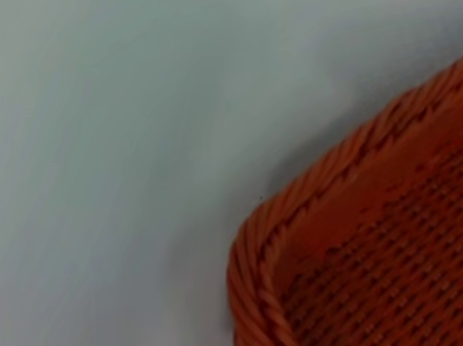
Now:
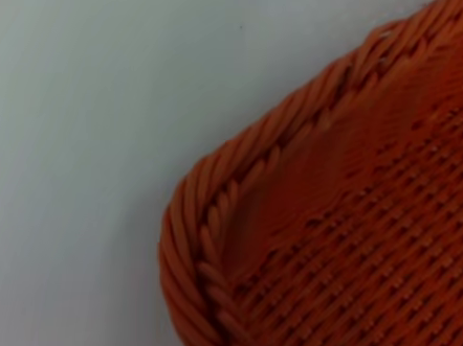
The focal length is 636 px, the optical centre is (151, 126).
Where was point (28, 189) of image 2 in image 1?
[136, 178]
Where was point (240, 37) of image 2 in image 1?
[302, 64]
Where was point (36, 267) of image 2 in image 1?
[143, 239]
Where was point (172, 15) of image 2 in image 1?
[248, 43]
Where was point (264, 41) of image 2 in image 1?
[322, 69]
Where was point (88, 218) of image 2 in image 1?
[182, 205]
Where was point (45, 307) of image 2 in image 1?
[150, 271]
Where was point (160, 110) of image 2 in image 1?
[238, 121]
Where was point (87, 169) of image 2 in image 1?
[181, 166]
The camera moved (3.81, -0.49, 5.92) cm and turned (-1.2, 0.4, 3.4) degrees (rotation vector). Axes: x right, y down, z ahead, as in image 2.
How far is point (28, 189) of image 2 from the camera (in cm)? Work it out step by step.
In image 1: (136, 178)
Lens distortion: small
Without the rotation = (136, 178) rotated by (1.2, -0.4, -3.4) degrees = (134, 166)
Shift in x = 134 - 28 = 106 px
Pixels from centre = 134 - 151 = -17 px
Depth = (focal length × move right - pixels from centre × move ahead) / shift = (636 × 3.81 - (-17) × 5.92) / 106 = (2423.16 - (-100.64)) / 106 = 2523.8 / 106 = 23.8 cm
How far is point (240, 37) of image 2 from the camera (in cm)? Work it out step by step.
In image 1: (302, 64)
Lens distortion: small
Without the rotation = (302, 64) rotated by (1.2, -0.4, -3.4) degrees = (293, 42)
Shift in x = 293 - 240 = 53 px
Pixels from centre = 293 - 151 = 142 px
Depth = (focal length × move right - pixels from centre × move ahead) / shift = (636 × 3.81 - 142 × 5.92) / 53 = (2423.16 - 840.64) / 53 = 1582.52 / 53 = 29.9 cm
